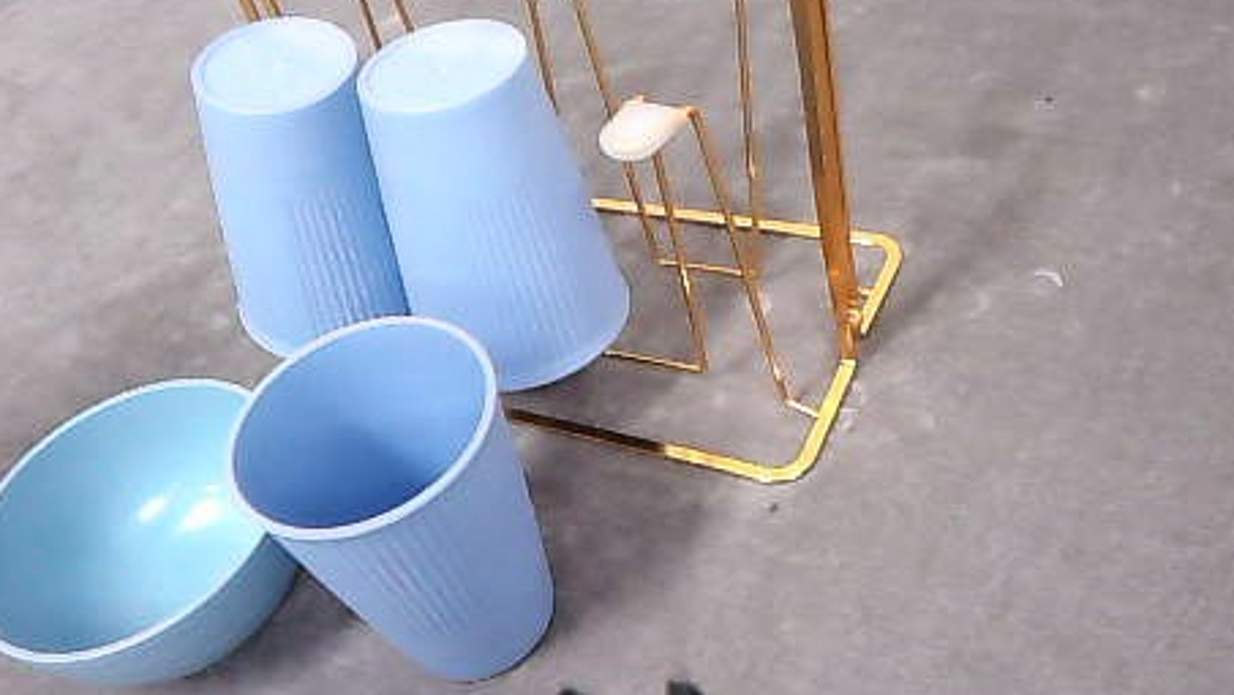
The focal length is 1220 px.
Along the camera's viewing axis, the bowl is 0.467 m out.
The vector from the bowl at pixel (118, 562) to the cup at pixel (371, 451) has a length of 0.142 m.
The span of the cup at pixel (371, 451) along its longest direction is 0.117 m.
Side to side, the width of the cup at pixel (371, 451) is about 0.071 m.
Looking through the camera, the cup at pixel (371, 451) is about 0.390 m away.
